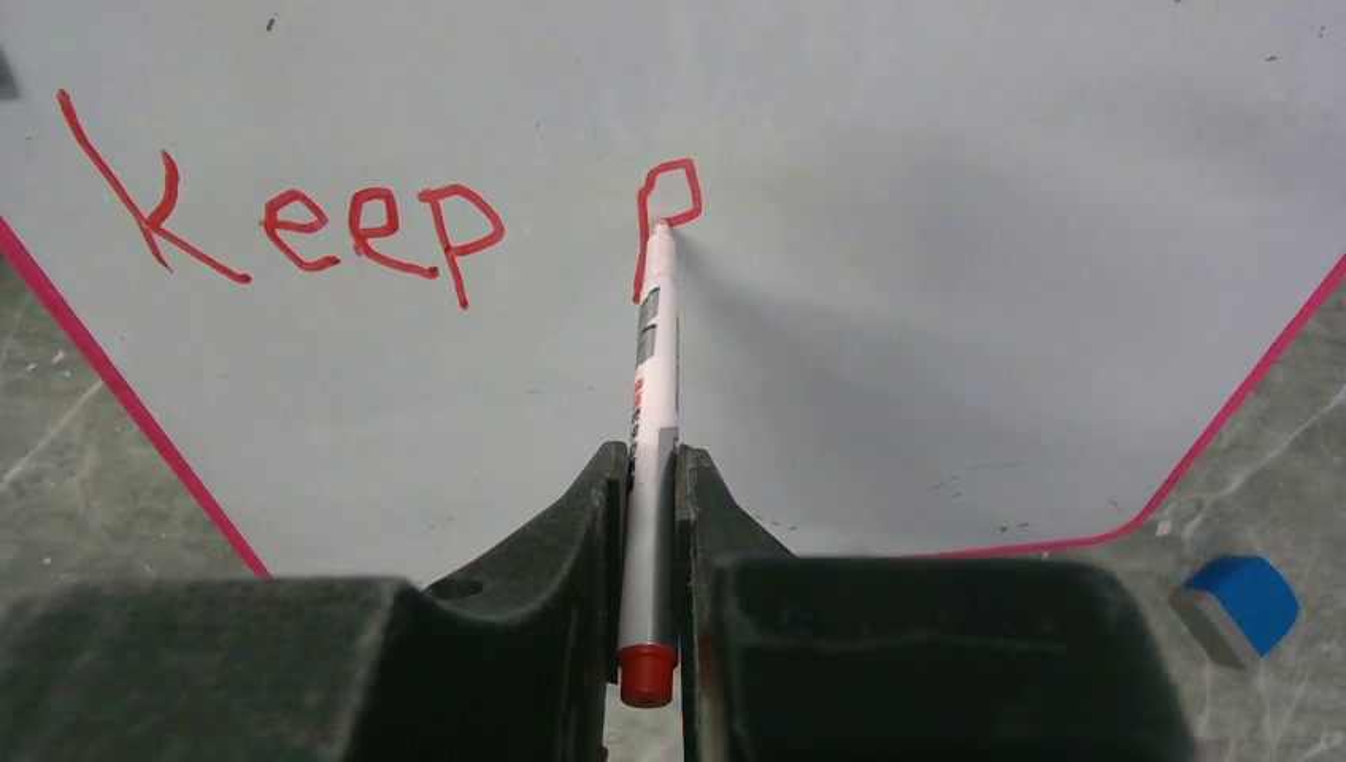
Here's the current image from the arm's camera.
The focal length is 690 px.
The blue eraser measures six centimetres across.
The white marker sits eleven centimetres from the camera.
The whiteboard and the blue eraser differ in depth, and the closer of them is the whiteboard.
